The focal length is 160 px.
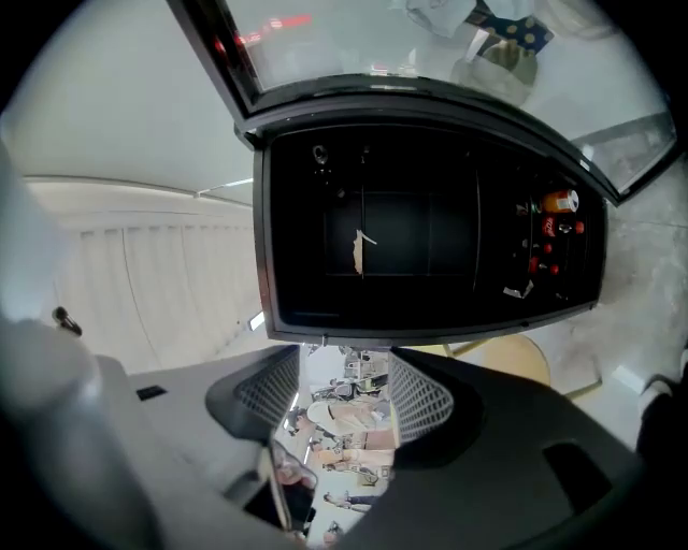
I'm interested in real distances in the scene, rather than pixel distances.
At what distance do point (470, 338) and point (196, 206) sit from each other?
2.342m

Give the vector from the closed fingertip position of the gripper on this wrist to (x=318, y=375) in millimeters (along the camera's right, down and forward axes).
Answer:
(-753, 3415, 4624)

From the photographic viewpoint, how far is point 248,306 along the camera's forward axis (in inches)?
107.56

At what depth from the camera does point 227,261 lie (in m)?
2.245

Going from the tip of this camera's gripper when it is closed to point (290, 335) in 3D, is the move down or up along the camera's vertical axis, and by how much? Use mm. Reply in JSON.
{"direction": "down", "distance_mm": 62}

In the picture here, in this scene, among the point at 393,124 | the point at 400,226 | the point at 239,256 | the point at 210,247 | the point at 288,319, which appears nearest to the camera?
the point at 393,124

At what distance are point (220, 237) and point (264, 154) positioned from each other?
2.557 m

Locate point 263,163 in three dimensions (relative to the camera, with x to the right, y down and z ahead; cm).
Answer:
(-12.4, -16.8, 21.6)

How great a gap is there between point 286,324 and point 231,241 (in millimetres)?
2736

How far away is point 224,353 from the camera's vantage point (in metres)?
1.887

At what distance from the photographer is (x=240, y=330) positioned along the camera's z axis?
2439 millimetres

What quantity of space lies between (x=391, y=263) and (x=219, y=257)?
2524 millimetres

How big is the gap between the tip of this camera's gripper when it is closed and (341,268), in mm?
449

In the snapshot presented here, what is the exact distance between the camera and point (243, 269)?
2.632 meters

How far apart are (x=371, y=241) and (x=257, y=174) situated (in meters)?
0.384

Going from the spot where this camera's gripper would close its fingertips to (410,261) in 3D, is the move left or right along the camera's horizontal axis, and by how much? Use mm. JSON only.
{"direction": "right", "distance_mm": 233}

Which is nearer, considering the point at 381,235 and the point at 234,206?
the point at 381,235

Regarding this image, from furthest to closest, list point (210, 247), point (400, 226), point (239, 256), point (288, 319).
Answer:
point (239, 256)
point (210, 247)
point (400, 226)
point (288, 319)

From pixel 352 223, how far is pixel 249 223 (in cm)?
284.7

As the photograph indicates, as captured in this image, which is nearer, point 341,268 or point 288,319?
point 288,319

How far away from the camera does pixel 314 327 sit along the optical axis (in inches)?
10.10

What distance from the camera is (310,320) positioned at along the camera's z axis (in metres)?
0.274

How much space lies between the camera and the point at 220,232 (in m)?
2.090

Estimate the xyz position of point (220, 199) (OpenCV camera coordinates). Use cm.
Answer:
(-153.3, -89.3, 168.2)

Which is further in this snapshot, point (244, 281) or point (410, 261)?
point (244, 281)

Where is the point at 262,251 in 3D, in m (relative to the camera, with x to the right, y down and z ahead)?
(-0.126, -0.028, 0.242)

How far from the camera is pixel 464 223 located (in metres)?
0.466
